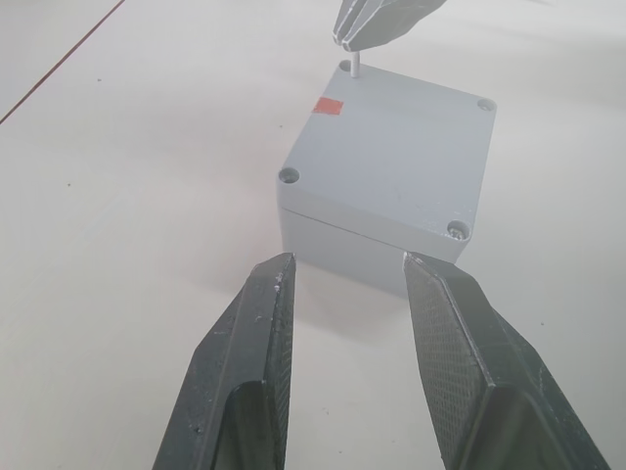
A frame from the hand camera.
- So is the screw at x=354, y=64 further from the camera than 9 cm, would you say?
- yes
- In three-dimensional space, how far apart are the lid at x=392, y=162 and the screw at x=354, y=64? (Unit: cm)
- 5.3 cm
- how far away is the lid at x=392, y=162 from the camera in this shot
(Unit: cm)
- 14.9 cm
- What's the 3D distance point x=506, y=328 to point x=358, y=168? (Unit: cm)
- 9.3 cm
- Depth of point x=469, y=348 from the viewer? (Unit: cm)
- 6.2 cm
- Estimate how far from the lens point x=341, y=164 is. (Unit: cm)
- 14.7 cm
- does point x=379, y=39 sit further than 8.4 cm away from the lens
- yes
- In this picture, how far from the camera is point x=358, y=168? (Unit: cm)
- 14.7 cm
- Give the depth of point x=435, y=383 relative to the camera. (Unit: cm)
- 7.5 cm
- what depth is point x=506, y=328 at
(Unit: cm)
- 6.5 cm
